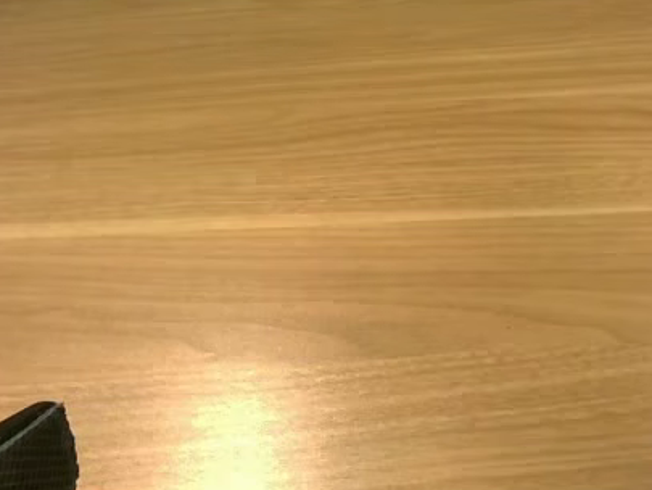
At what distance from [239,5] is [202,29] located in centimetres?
4.6

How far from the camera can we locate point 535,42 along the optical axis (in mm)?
423

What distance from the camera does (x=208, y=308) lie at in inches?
11.01

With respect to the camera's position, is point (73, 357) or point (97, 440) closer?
point (97, 440)

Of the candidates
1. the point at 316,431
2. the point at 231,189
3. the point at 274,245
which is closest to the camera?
the point at 316,431

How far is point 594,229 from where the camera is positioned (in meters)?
0.293

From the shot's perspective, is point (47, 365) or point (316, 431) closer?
point (316, 431)

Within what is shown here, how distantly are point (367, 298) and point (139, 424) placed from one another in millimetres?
104

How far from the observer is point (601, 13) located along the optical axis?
0.447 metres

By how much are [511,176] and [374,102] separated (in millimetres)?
104

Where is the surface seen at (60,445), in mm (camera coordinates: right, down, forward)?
(-33, 25, 82)

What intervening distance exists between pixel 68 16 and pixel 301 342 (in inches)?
15.28

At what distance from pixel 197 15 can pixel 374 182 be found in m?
0.254

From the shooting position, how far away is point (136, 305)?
28.5 centimetres

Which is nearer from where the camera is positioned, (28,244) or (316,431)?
(316,431)

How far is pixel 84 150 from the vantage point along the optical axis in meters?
0.374

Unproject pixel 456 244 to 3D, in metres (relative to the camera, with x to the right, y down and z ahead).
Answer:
(0.061, 0.000, 0.294)

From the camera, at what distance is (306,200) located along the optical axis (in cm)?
32.5

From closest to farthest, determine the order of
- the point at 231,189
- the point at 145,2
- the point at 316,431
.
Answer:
1. the point at 316,431
2. the point at 231,189
3. the point at 145,2

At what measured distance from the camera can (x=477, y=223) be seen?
0.992 feet

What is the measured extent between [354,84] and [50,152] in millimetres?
188

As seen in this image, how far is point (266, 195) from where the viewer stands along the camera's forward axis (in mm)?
331

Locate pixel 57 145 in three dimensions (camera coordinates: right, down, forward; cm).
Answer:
(-15.9, -5.9, 38.1)
